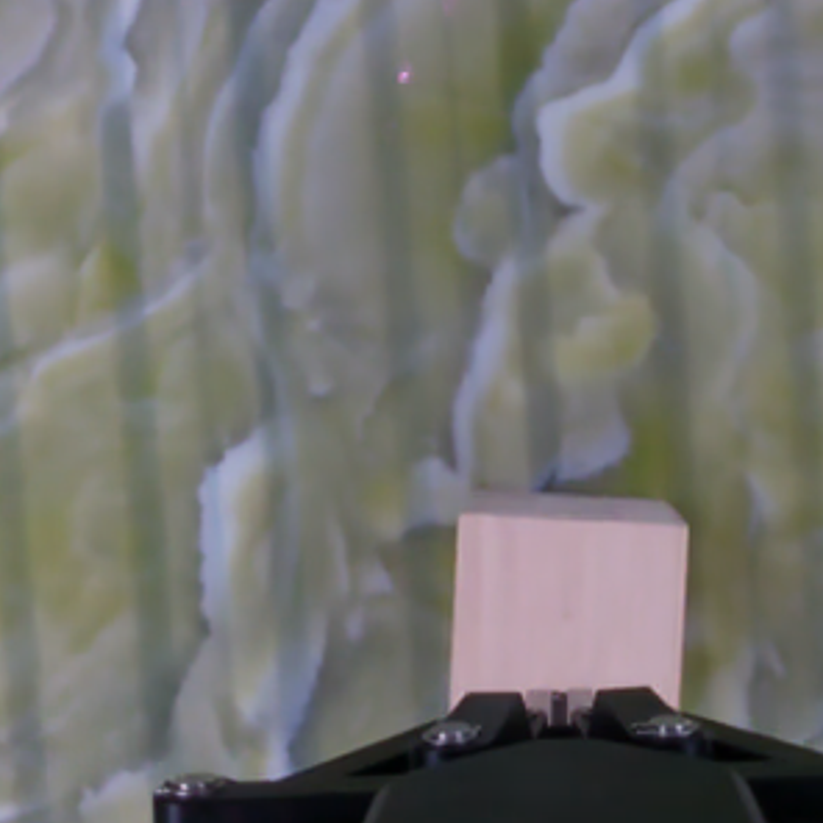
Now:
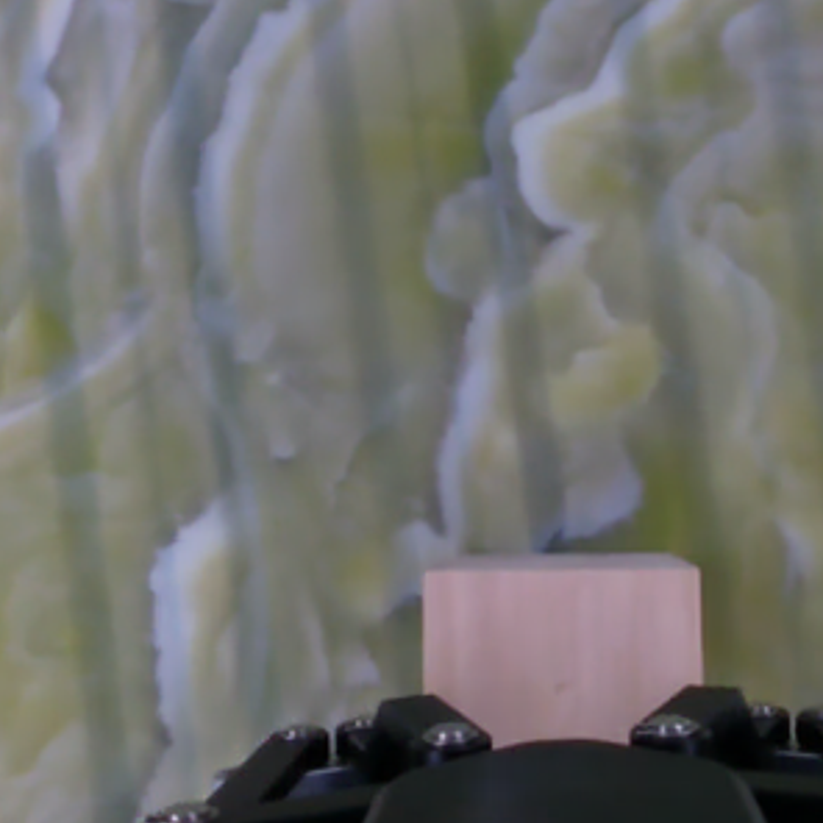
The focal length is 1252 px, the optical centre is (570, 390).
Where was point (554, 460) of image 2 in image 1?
[556, 410]
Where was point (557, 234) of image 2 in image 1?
[571, 211]
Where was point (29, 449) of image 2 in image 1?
[98, 372]
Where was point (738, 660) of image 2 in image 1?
[703, 592]
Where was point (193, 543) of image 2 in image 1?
[237, 464]
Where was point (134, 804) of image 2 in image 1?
[176, 685]
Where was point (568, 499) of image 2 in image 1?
[564, 444]
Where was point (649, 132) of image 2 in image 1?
[658, 123]
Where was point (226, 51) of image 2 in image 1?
[285, 27]
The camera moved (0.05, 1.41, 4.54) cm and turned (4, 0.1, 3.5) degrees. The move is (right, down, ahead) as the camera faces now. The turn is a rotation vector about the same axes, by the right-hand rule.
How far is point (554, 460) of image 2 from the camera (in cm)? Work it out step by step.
Match in image 1: (556, 410)
Lens distortion: small
Without the rotation = (556, 410) rotated by (-4, -0.1, -3.5) degrees = (558, 499)
Parallax in y = 499 - 460 = 39 px
Pixels from centre = 499 - 390 = 109 px
Depth = (focal length * move down - pixels from centre * move ahead) / parallax = (1252 * 1.41 - 109 * 4.54) / 39 = (1765.32 - 494.86) / 39 = 1270.46 / 39 = 32.6 cm
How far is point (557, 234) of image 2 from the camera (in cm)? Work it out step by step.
Match in image 1: (571, 211)
Lens distortion: small
Without the rotation = (571, 211) rotated by (-4, -0.1, -3.5) degrees = (561, 300)
Parallax in y = 300 - 234 = 66 px
Pixels from centre = 300 - 390 = -90 px
Depth = (focal length * move down - pixels from centre * move ahead) / parallax = (1252 * 1.41 - (-90) * 4.54) / 66 = (1765.32 - (-408.6)) / 66 = 2173.92 / 66 = 32.9 cm
